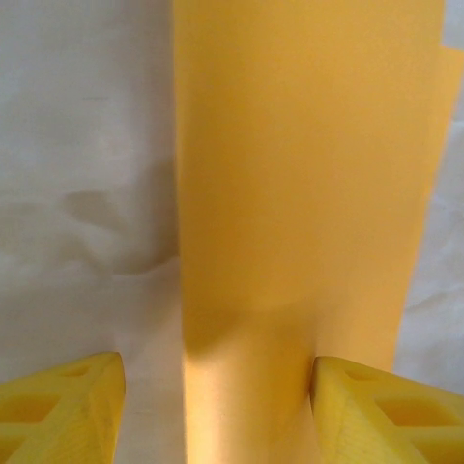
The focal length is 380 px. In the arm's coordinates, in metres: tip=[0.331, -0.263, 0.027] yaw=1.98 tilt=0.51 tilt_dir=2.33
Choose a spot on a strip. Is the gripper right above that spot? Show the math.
Strip: pixel (299, 194)
Spot straight below the gripper: (202, 355)
Gap right in the picture ≈ 0.028 m
Gap up in the picture ≈ 0.041 m
Picture right, in the arm's axes = (cos(yaw), sin(yaw)) = (cos(1.98), sin(1.98)) = (-0.398, 0.917)
Picture up, in the arm's axes = (-sin(yaw), cos(yaw)) = (-0.917, -0.398)
Move = gap right × picture right + gap up × picture up = 0.028 × (-0.398, 0.917) + 0.041 × (-0.917, -0.398) = (-0.049, 0.009) m
New position = tip + move = (0.331, -0.263) + (-0.049, 0.009) = (0.282, -0.254) m
Length of the move = √((-0.049)² + 0.009²) = 0.050 m
Lined up (within 0.02 m)? 0.050 ≥ 0.02, so no
